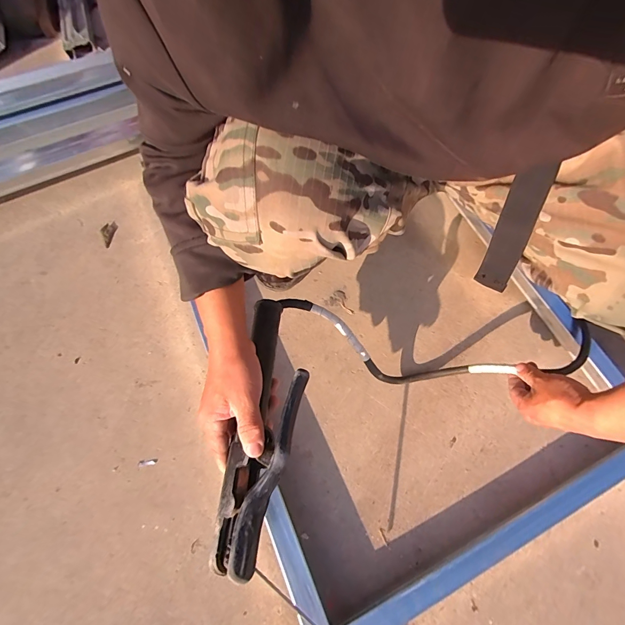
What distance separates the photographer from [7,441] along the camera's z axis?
0.497 meters

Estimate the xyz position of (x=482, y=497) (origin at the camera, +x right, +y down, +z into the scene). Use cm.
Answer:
(24.3, 26.4, 48.5)

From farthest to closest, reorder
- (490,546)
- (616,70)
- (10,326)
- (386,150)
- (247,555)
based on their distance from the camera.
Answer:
1. (10,326)
2. (490,546)
3. (247,555)
4. (386,150)
5. (616,70)

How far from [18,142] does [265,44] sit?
0.774m

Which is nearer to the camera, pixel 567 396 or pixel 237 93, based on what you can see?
pixel 237 93

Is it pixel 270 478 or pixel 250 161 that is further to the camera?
pixel 270 478

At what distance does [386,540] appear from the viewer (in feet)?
1.506

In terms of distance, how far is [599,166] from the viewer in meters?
0.285

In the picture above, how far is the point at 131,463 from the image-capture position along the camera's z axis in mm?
489

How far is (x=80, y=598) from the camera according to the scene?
42.2 centimetres

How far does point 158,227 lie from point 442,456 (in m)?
0.634

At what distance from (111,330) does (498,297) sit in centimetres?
67.7

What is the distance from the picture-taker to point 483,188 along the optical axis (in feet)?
1.148

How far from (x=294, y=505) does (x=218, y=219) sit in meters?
0.400

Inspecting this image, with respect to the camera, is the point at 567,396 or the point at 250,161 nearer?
the point at 250,161

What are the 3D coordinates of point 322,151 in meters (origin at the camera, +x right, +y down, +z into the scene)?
(0.007, -0.113, 0.236)

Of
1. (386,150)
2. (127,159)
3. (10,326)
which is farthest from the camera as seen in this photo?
(127,159)

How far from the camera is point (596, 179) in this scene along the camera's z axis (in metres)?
0.285

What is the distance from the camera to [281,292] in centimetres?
59.2

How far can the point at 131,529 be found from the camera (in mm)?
454

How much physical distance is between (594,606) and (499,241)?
0.486 meters

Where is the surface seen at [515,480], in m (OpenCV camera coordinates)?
(0.297, 0.245, 0.496)

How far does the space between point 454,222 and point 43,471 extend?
796mm
